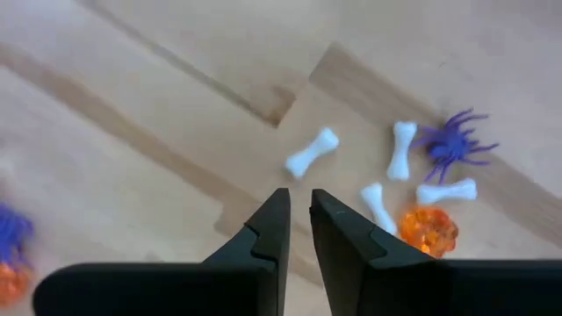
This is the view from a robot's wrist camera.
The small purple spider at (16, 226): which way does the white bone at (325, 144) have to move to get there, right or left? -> left
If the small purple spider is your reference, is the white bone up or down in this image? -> up
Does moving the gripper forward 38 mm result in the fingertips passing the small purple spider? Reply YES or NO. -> YES
